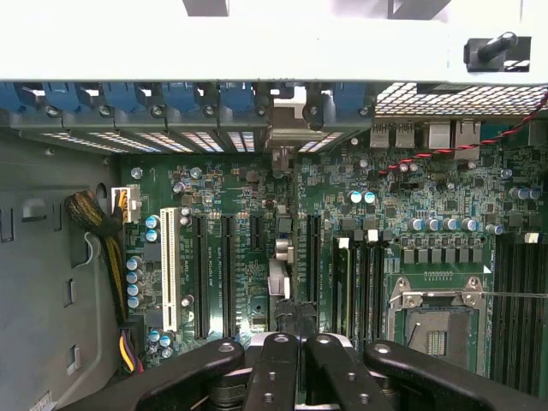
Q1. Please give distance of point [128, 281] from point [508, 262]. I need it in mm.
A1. Approximately 281 millimeters.

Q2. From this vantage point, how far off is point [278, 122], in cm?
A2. Approximately 13.5 centimeters.

